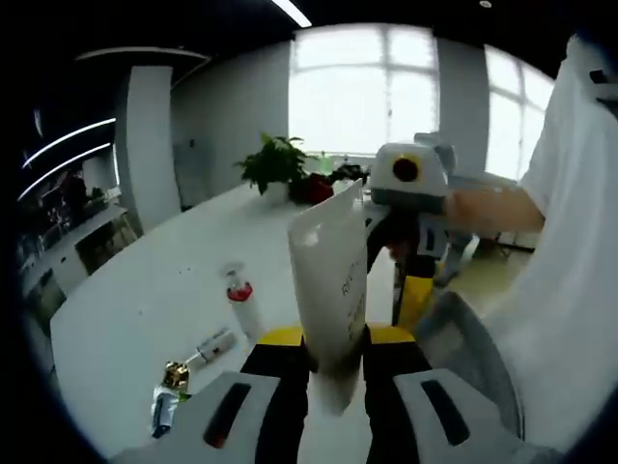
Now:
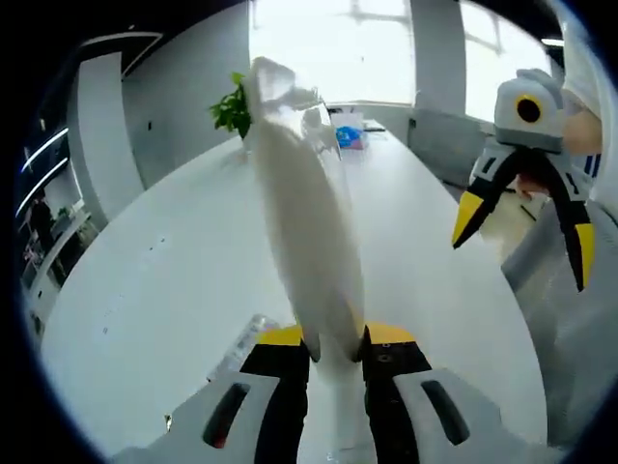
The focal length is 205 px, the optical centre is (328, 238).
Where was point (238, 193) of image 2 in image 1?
[246, 246]
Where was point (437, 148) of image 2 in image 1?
hidden
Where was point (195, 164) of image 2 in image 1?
[225, 201]
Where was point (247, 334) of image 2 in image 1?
[220, 333]
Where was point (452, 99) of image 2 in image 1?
[473, 153]
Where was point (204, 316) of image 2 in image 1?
[205, 321]
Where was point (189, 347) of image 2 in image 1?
[193, 334]
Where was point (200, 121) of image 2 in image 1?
[238, 150]
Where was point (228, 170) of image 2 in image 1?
[246, 219]
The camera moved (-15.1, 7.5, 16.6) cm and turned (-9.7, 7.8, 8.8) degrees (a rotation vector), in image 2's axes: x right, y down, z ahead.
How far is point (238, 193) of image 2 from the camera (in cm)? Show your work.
In image 1: (246, 246)
Lens distortion: too large to triangulate
Depth ≈ 44.7 cm
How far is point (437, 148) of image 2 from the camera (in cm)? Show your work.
In image 1: hidden, so can't triangulate
Depth ≈ 112.9 cm
